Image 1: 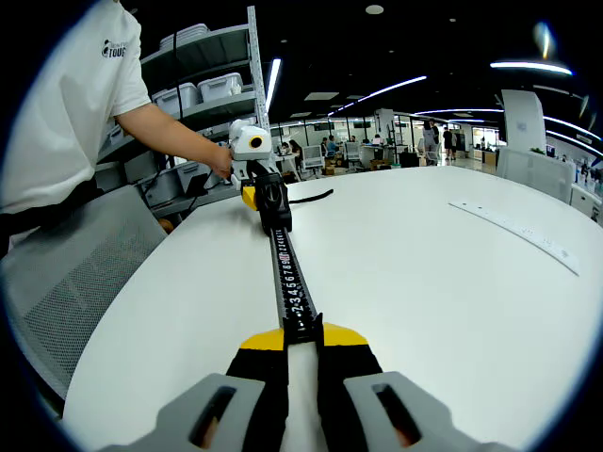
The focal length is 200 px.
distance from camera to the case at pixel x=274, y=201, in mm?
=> Depth: 272 millimetres.
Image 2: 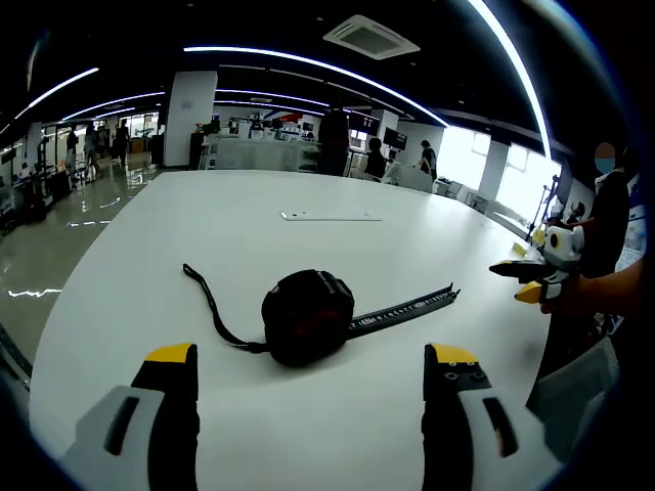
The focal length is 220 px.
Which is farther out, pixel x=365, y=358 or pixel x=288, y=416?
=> Probably pixel x=365, y=358.
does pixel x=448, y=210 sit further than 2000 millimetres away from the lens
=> No
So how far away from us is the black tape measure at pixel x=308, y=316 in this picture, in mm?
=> It's roughly 167 millimetres from the lens.
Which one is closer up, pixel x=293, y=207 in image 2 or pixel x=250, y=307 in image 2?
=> That's pixel x=250, y=307 in image 2.
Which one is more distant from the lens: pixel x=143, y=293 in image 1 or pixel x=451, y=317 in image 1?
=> Pixel x=143, y=293 in image 1 is farther.
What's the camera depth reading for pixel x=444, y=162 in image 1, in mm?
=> Roughly 4271 millimetres.
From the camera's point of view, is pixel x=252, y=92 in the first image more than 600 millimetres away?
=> Yes
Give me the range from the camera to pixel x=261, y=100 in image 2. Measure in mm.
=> Roughly 5229 millimetres.
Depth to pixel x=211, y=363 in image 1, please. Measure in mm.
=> About 103 millimetres from the camera.
